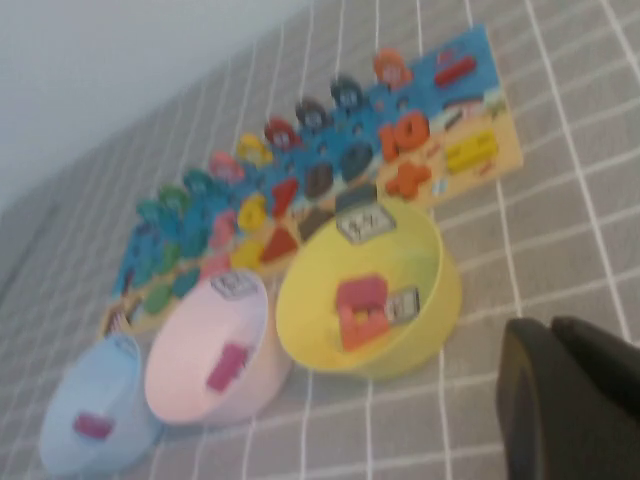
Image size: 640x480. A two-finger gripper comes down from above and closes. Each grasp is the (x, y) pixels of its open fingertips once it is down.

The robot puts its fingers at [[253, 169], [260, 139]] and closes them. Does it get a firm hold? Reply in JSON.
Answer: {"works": true}

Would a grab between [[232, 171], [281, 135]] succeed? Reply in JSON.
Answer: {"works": false, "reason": "blocked"}

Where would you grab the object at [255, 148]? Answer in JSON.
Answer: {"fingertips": [[254, 173], [260, 135]]}

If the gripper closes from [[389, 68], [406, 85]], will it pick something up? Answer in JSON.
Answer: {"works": true}

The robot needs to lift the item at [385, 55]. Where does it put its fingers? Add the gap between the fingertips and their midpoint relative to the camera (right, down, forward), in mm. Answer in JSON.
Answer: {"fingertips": [[385, 105], [409, 48]], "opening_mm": 62, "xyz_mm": [72, -144, 509]}

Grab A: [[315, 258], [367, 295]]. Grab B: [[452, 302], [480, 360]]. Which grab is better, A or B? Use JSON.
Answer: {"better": "A", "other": "off_balance"}

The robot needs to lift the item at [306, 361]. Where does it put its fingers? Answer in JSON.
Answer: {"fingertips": [[317, 392], [402, 290]]}

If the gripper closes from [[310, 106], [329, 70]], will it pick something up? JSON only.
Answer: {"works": false, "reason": "misses"}

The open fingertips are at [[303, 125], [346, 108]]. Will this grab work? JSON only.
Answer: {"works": false, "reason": "blocked"}

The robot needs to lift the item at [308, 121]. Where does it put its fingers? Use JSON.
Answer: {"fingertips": [[309, 139], [326, 101]]}

